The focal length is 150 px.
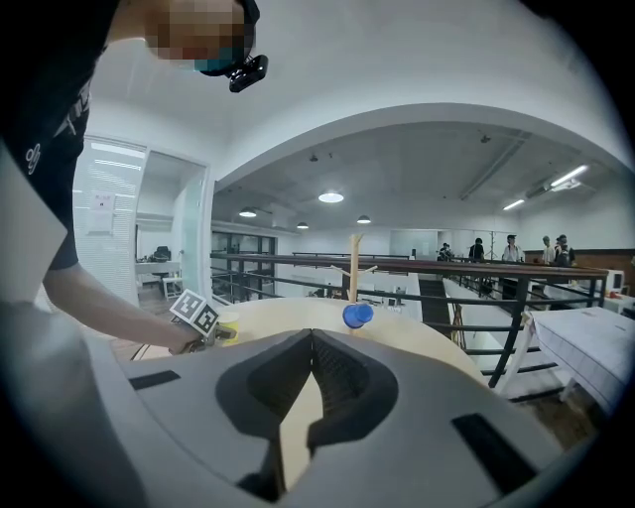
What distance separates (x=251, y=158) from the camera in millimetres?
1537

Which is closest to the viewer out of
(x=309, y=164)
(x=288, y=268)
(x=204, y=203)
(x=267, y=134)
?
(x=267, y=134)

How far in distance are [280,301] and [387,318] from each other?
21.75 inches

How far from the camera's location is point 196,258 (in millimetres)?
1827

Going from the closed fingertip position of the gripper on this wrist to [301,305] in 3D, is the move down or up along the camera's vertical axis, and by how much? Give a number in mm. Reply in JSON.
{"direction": "down", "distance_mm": 199}

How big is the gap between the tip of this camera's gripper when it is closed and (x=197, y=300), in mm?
309

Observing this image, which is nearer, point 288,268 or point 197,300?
point 197,300

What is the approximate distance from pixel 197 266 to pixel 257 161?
5.388 feet

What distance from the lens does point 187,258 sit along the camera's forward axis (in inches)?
81.65

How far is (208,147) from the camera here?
1.717 meters

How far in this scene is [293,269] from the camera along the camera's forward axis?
7.173 meters

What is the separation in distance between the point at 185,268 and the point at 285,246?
17.113ft

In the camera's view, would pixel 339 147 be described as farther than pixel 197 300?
Yes

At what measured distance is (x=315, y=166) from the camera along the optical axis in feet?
11.261

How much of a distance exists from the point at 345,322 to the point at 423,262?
0.737 meters

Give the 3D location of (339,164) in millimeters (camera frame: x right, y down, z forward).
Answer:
(598, -2281, 3325)

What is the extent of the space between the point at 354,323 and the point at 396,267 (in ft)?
2.214

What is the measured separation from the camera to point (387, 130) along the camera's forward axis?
83.75 inches

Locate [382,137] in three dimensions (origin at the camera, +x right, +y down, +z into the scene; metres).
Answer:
(1.307, -2.334, 2.328)

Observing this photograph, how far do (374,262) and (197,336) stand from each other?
961 millimetres

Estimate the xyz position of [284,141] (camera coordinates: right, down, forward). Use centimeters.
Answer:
(-31.4, -116.1, 127.3)

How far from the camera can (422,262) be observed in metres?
0.817

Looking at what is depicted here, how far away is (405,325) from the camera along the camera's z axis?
51.0 cm

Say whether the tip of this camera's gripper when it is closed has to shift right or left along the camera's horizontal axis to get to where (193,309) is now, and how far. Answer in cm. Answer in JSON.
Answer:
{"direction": "left", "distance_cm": 25.5}

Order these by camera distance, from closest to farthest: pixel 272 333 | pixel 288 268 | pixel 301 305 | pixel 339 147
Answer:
pixel 272 333, pixel 301 305, pixel 339 147, pixel 288 268

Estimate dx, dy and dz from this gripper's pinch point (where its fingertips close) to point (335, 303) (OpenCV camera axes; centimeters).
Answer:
(11.8, 20.1, 69.0)

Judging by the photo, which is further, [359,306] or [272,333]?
[272,333]
